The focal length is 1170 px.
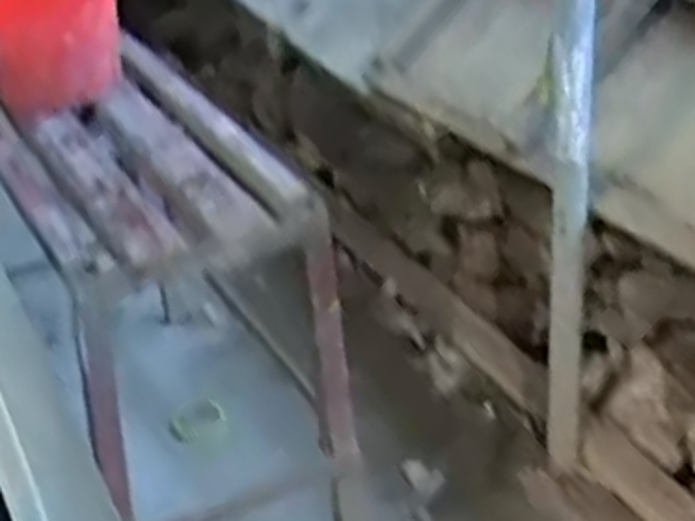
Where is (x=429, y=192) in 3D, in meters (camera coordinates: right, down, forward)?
(0.153, -0.128, 2.207)

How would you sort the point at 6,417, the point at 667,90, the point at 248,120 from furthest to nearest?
the point at 248,120 → the point at 667,90 → the point at 6,417

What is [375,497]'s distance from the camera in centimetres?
186.0

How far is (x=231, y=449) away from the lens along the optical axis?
206.1cm

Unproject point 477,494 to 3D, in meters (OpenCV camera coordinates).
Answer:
(0.216, 0.389, 1.985)

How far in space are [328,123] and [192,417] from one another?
774 millimetres

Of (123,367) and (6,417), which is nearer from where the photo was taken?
(6,417)

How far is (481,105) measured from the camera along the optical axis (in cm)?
217.7

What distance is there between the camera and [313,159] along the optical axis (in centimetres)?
272.6

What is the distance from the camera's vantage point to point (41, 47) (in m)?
1.683

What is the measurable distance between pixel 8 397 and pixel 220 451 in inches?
52.97

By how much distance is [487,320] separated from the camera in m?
2.270

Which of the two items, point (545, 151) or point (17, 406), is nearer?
point (17, 406)

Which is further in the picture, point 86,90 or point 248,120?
point 248,120

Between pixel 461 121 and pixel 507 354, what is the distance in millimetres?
469

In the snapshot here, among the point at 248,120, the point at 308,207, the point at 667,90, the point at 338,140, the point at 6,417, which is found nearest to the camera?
the point at 6,417

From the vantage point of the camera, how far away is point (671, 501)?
1.820 metres

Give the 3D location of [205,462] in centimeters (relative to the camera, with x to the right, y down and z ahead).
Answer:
(-24.7, 35.2, 204.4)

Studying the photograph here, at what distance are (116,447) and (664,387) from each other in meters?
0.875

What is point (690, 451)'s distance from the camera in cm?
179.4

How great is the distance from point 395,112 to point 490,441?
606 mm

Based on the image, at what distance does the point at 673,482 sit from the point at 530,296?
442mm

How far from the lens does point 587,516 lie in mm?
1895
